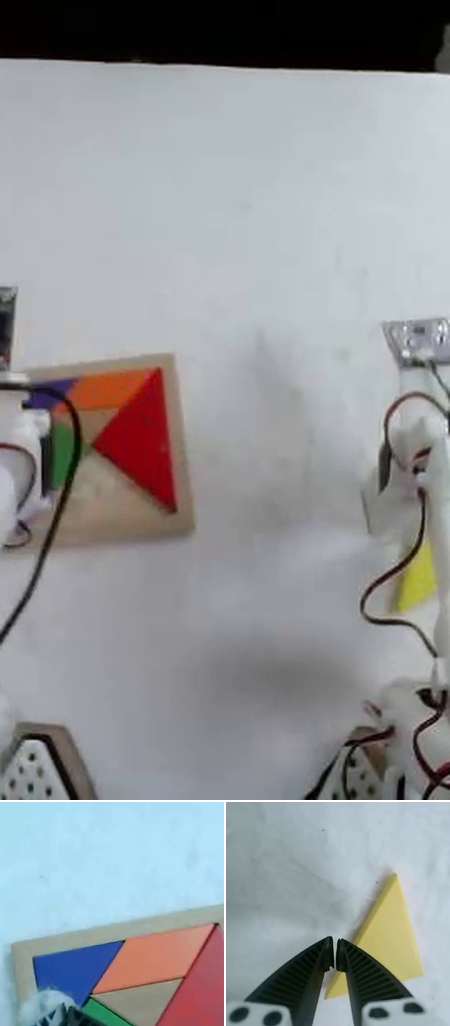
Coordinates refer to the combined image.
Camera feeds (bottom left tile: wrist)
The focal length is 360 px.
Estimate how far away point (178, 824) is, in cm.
19.3
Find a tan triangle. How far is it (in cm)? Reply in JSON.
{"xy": [139, 1000], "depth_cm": 16.4}
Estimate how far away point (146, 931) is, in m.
0.175
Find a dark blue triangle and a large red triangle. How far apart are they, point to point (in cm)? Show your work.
Dark blue triangle: pixel (71, 970), depth: about 16.6 cm
Large red triangle: pixel (214, 1014), depth: about 16.3 cm
Gap across the image: about 6.7 cm
Depth gap = 16.6 - 16.3 = 0.3 cm
Straight-line distance = sqrt(gap across the image^2 + depth gap^2) = sqrt(6.7^2 + 0.3^2) = 6.7 cm
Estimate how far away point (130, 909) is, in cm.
18.1
